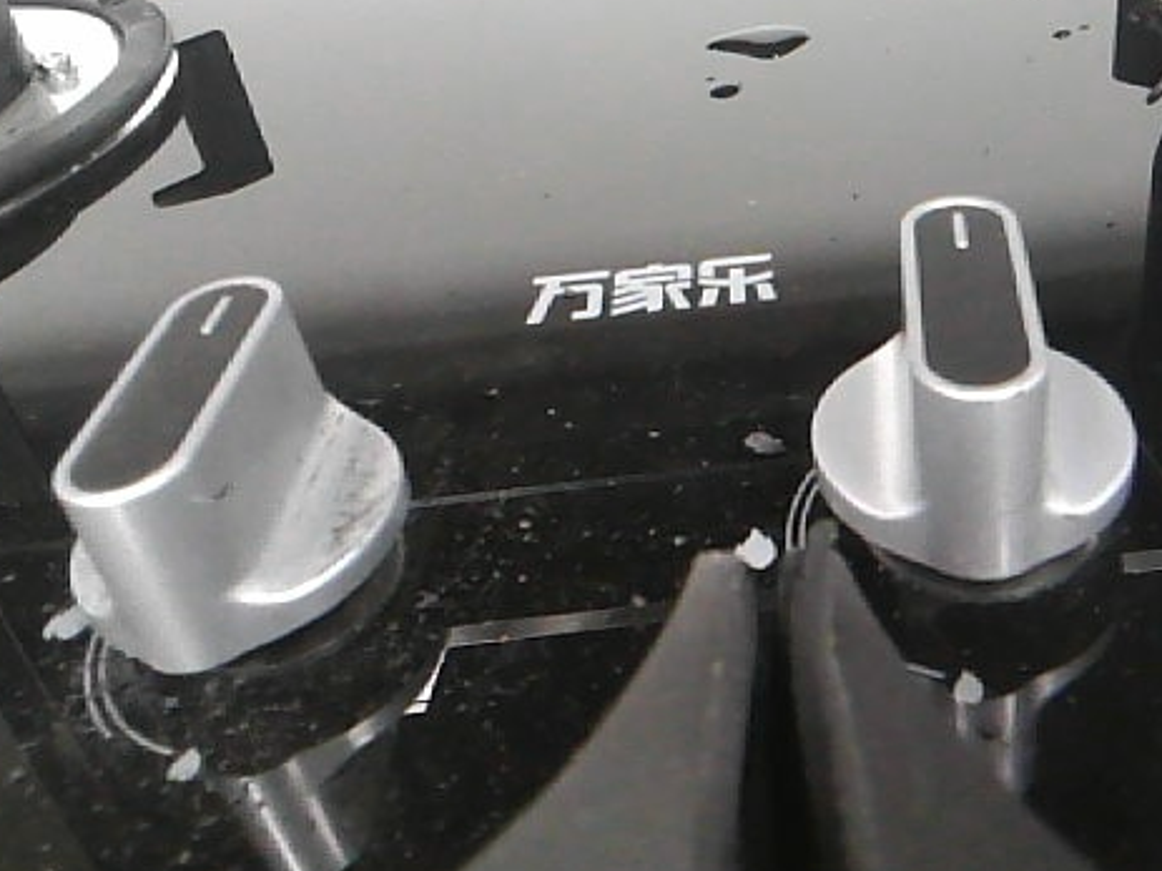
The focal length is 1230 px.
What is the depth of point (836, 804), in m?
0.074
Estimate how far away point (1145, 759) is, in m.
0.143
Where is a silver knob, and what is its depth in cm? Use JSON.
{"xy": [972, 412], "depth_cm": 13.7}
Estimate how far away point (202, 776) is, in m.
0.155
